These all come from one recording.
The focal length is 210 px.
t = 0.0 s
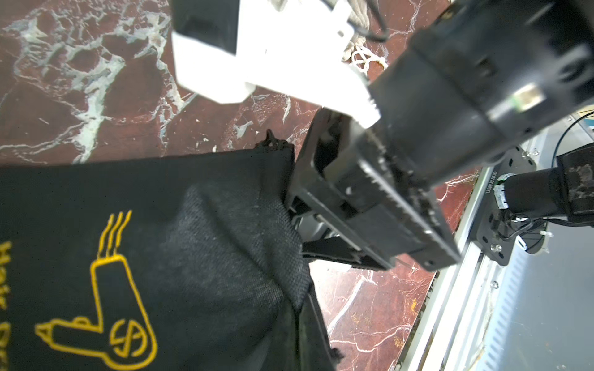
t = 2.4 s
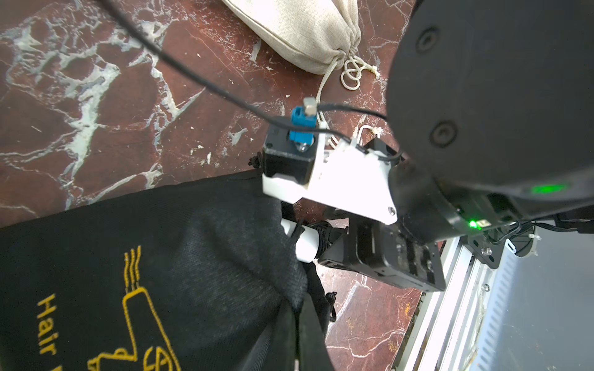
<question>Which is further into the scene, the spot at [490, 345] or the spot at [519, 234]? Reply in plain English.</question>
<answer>Between the spot at [490, 345] and the spot at [519, 234], the greater distance from the camera belongs to the spot at [519, 234].</answer>
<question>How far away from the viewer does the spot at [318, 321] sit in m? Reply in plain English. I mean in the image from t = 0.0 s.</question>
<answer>Relative to the camera, the spot at [318, 321] sits at a depth of 0.075 m.</answer>
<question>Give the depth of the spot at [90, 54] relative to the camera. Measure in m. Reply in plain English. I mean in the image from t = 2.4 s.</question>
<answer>The spot at [90, 54] is at a depth of 0.209 m.</answer>
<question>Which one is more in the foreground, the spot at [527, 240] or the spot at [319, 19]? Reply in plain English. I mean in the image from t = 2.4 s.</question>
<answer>Of the spot at [527, 240] and the spot at [319, 19], the one in front from the camera's view is the spot at [319, 19].</answer>
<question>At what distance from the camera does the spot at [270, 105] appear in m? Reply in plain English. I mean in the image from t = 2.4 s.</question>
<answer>Along the camera's viewing axis, the spot at [270, 105] is 0.261 m out.</answer>
